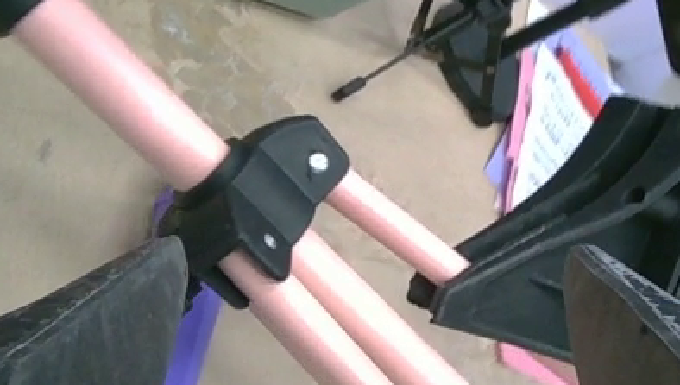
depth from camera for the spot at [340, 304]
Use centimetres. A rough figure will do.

22 cm.

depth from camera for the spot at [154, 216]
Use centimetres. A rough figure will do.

35 cm.

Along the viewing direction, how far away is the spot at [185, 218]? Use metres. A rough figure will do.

0.21 m.

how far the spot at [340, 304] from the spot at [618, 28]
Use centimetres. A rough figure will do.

74 cm.

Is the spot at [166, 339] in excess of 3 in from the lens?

Yes.

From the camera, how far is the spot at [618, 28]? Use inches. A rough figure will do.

33 in.

